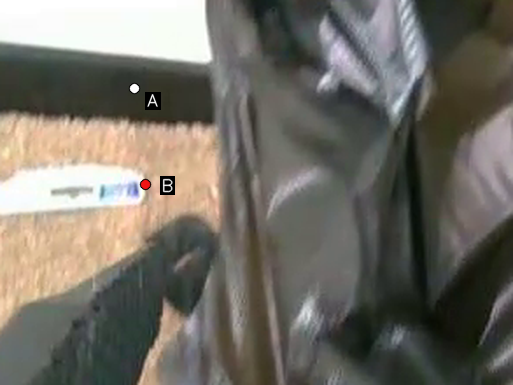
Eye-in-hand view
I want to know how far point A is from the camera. 18.7 inches
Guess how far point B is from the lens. 18.7 inches
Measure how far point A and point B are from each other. 2.3 inches
